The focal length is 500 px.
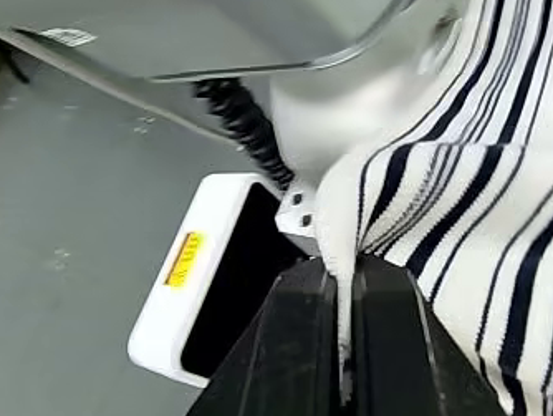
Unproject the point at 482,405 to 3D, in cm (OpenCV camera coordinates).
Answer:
(2.4, 2.3, 5.6)

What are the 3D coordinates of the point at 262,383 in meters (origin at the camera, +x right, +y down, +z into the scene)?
(-0.002, 0.021, 0.061)

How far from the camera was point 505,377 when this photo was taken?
9.7cm

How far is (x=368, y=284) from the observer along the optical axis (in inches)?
3.00

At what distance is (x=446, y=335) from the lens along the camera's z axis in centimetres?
6.5

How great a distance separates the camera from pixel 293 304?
0.248ft

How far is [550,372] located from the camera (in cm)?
9.4

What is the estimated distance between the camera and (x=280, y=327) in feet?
0.233

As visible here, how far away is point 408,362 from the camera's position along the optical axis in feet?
0.204

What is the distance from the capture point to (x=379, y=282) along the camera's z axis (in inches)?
3.01

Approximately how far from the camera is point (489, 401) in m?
0.056
